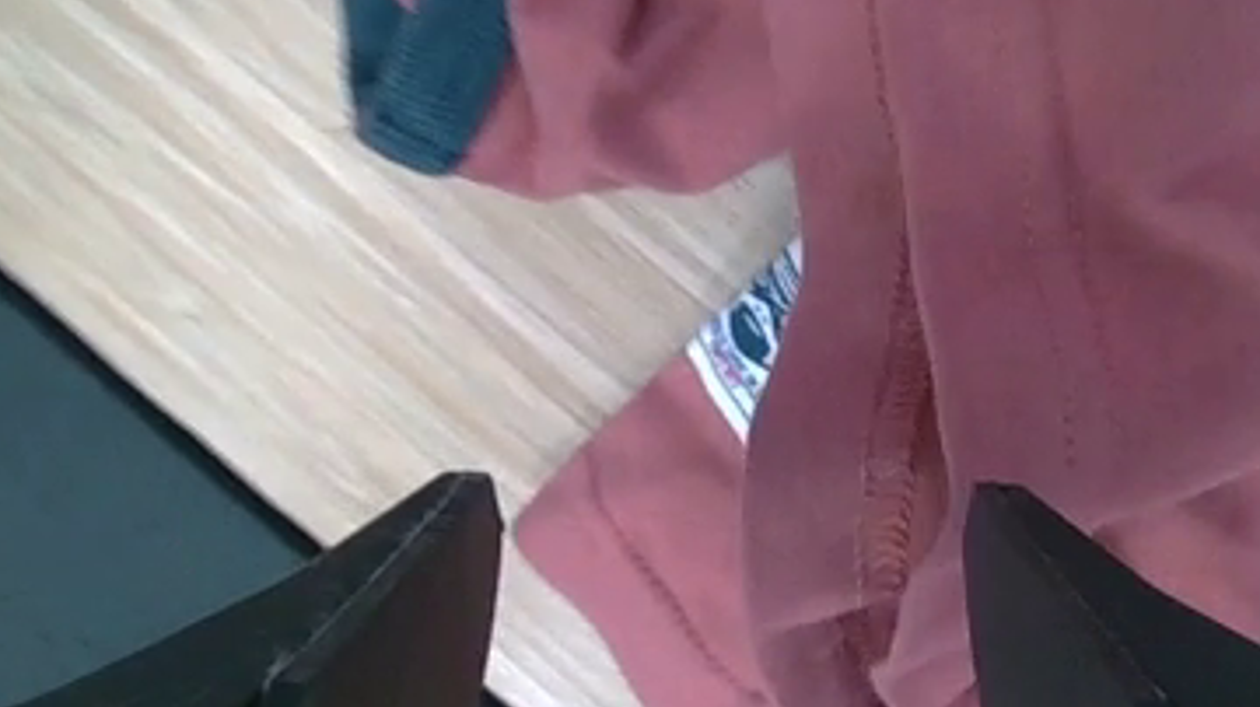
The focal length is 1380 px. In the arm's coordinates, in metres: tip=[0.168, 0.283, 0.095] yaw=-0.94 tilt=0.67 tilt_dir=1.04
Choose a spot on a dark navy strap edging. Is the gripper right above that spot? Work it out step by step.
Dark navy strap edging: pixel (428, 64)
Going straight down, the gripper lands at: (821, 394)
Gap right in the picture ≈ -0.066 m
Gap up in the picture ≈ 0.042 m
Picture right, in the arm's axes = (cos(yaw), sin(yaw)) = (cos(-0.94), sin(-0.94)) = (0.590, -0.808)
Picture up, in the arm's axes = (-sin(yaw), cos(yaw)) = (0.808, 0.590)
Move = gap right · picture right + gap up · picture up = -0.066 · (0.590, -0.808) + 0.042 · (0.808, 0.590) = (-0.005, 0.078) m
Goal = tip + move = (0.168, 0.283) + (-0.005, 0.078) = (0.163, 0.361) m
Length of the move = √((-0.005)² + 0.078²) = 0.078 m
Lined up (within 0.02 m)? 0.078 ≥ 0.02, so no
